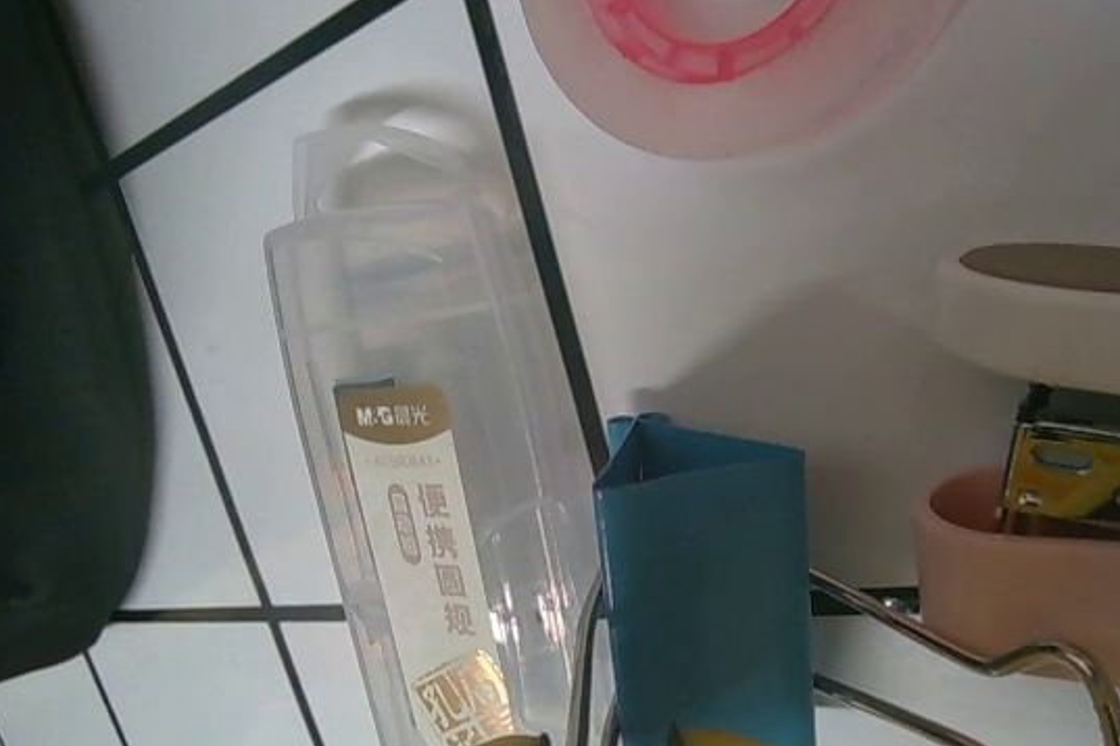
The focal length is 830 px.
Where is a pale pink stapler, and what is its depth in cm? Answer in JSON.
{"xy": [1093, 528], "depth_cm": 7.7}
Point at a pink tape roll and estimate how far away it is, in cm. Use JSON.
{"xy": [739, 26], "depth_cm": 9.7}
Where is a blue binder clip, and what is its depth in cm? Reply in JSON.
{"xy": [708, 611], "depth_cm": 9.8}
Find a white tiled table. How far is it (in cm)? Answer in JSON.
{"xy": [843, 236], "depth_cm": 9.9}
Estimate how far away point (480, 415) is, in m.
0.12
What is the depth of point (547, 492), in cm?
12.8
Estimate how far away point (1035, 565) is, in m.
0.08
